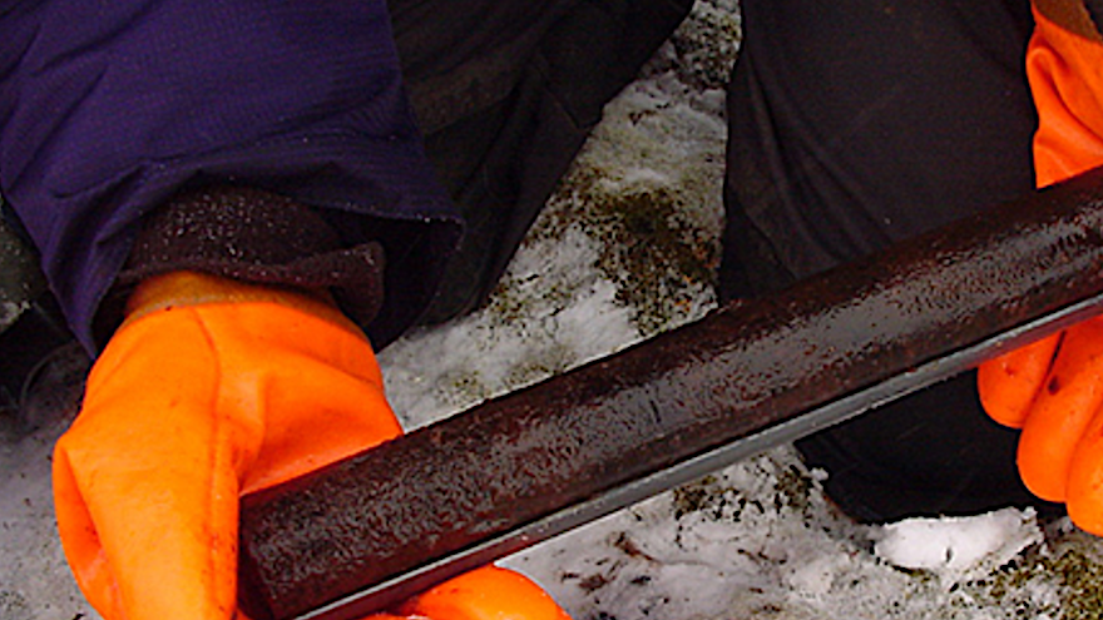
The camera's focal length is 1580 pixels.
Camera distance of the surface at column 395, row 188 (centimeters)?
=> 68.3 centimeters
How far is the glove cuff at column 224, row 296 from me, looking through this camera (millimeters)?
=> 644 millimeters
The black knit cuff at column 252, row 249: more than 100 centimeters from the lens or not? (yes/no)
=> no
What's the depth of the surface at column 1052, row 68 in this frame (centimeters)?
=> 73.1 centimeters
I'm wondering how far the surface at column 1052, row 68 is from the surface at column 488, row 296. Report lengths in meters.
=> 0.360 meters
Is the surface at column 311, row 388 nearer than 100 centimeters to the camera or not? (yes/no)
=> yes
